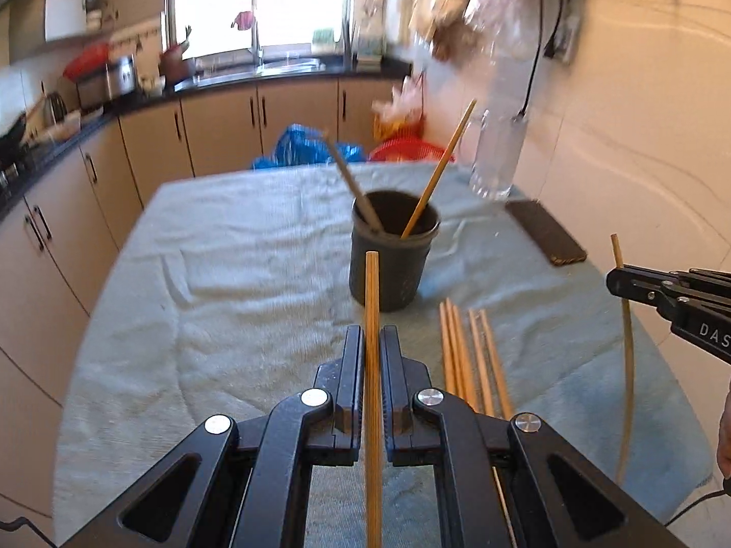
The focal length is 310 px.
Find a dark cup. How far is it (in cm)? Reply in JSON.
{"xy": [401, 258], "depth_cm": 27.5}
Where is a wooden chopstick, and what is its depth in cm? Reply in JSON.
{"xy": [455, 140], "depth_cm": 28.0}
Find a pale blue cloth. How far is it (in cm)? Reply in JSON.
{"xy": [226, 299], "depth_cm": 31.5}
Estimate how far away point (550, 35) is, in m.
0.490
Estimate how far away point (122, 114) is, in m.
1.014
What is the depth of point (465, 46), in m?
0.826
